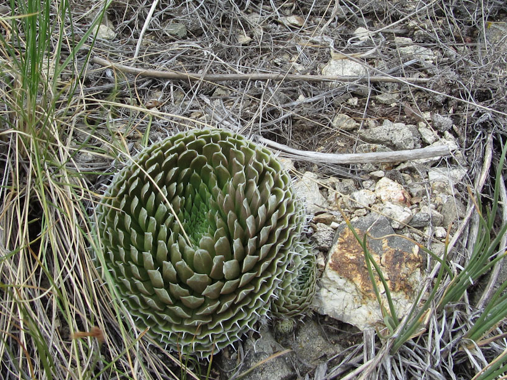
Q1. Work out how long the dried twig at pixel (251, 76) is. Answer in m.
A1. 0.160 m

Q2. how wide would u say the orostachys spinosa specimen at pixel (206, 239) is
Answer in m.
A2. 0.076 m

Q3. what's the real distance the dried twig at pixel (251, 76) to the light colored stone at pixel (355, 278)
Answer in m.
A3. 0.113 m

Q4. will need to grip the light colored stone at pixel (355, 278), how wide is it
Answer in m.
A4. 0.041 m

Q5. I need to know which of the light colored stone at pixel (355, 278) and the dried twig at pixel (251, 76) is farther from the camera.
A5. the dried twig

